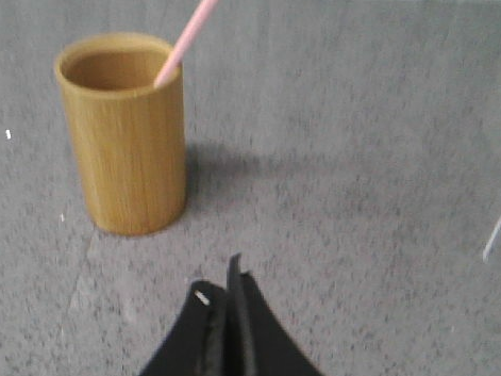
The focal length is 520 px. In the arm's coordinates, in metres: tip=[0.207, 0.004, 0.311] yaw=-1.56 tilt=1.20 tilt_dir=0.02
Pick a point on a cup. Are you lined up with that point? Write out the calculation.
Cup: at (127, 128)
Where the gripper would land if lowered straight down: below the picture
Error right in the picture ≈ -0.062 m
Error up in the picture ≈ 0.200 m
Picture right, in the arm's axes = (cos(yaw), sin(yaw)) = (cos(-1.56), sin(-1.56)) = (0.011, -1.000)
Picture up, in the arm's axes = (-sin(yaw), cos(yaw)) = (1.000, 0.011)
Move = error right · picture right + error up · picture up = -0.062 · (0.011, -1.000) + 0.200 · (1.000, 0.011) = (0.199, 0.064) m
Goal = tip + move = (0.207, 0.004) + (0.199, 0.064) = (0.406, 0.068) m
Length of the move = √(0.199² + 0.064²) = 0.209 m
Lined up (within 0.02 m)? 0.209 ≥ 0.02, so no
